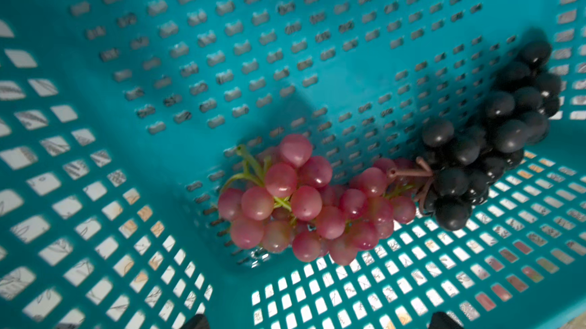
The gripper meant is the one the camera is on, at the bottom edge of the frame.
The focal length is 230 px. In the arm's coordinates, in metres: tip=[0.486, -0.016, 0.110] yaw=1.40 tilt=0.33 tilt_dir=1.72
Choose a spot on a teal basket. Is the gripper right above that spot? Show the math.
Teal basket: at (134, 85)
Going straight down, the gripper lands at: (290, 251)
Error right in the image ≈ -0.072 m
Error up in the image ≈ 0.089 m
Image right, in the arm's axes = (cos(yaw), sin(yaw)) = (cos(1.40), sin(1.40)) = (0.170, 0.985)
Image up, in the arm's axes = (-sin(yaw), cos(yaw)) = (-0.985, 0.170)
Move = error right · image right + error up · image up = -0.072 · (0.170, 0.985) + 0.089 · (-0.985, 0.170) = (-0.100, -0.056) m
Goal = tip + move = (0.486, -0.016) + (-0.100, -0.056) = (0.386, -0.072) m
Distance to move = √((-0.100)² + (-0.056)²) = 0.115 m
Lined up (within 0.02 m)? 0.115 ≥ 0.02, so no
